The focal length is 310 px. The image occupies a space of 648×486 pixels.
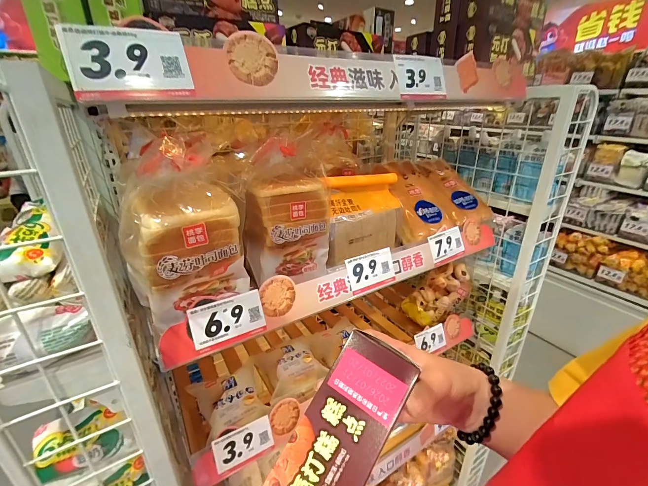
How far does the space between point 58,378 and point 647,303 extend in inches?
83.68

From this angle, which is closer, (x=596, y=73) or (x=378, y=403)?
(x=378, y=403)

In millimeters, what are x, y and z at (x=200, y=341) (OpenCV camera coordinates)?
(-155, 124, 393)

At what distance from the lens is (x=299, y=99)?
35.0 centimetres

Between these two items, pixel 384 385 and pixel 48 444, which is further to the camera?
pixel 48 444

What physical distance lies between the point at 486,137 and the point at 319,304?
544 millimetres

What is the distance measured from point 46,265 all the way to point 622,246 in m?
2.15

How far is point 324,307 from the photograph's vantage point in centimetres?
47.8

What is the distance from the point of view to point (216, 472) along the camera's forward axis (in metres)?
0.48

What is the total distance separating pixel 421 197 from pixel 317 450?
1.813 ft

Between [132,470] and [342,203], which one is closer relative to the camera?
[132,470]

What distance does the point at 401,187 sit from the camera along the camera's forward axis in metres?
0.65

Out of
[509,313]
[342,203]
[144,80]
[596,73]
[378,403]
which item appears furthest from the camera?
[596,73]

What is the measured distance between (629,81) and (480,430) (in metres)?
1.82

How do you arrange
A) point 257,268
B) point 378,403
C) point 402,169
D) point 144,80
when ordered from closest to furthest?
1. point 378,403
2. point 144,80
3. point 257,268
4. point 402,169

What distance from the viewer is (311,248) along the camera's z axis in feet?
1.65

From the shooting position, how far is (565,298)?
1665 millimetres

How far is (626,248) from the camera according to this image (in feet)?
5.08

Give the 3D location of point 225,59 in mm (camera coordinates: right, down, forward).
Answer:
(-99, -185, 315)

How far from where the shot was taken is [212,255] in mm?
365

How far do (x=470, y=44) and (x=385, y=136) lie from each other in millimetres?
377

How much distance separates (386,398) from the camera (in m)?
0.19

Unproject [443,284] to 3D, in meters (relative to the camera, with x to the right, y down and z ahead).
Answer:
(0.296, 0.103, 0.774)
